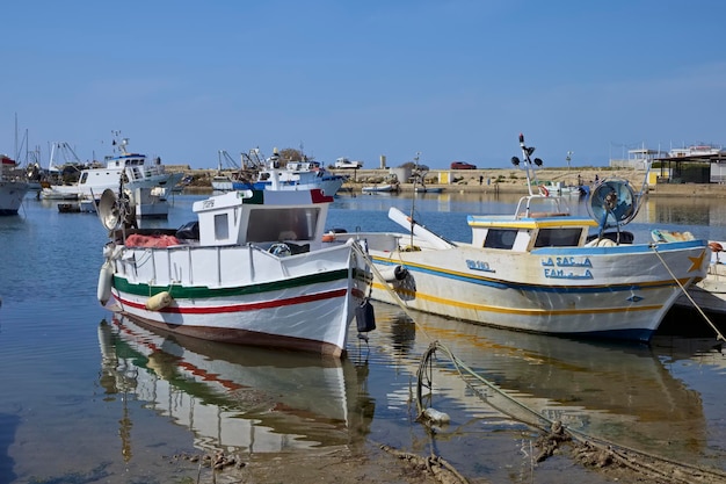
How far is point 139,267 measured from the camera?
57.5ft

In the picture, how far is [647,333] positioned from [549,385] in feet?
11.8

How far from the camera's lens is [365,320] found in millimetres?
13438

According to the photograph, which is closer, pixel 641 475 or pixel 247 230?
pixel 641 475

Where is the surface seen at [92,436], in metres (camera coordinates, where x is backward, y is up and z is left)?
(-10.24, -2.43, 3.38)

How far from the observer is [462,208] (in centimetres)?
6625

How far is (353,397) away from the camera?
39.5 ft

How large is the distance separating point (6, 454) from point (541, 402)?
23.3 feet

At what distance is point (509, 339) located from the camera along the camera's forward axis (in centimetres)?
1616

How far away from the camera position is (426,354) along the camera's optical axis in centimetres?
1093

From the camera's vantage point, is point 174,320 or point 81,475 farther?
point 174,320

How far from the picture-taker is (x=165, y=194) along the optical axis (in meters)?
63.6

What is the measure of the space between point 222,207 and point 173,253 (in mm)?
1401

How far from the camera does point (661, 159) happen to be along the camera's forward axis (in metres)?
70.1

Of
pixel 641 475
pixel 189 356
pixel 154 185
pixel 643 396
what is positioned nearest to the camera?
pixel 641 475

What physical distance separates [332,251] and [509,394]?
3641 mm

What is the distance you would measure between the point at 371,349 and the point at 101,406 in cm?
533

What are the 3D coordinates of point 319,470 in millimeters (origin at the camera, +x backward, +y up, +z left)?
(-8820, -2457, 468)

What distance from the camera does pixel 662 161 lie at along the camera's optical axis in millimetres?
73375

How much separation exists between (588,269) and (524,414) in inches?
195

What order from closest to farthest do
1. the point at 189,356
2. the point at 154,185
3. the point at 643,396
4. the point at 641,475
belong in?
the point at 641,475
the point at 643,396
the point at 189,356
the point at 154,185

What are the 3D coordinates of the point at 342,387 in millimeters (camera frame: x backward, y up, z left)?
(-12594, -2226, 312)

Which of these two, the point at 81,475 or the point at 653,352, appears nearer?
the point at 81,475
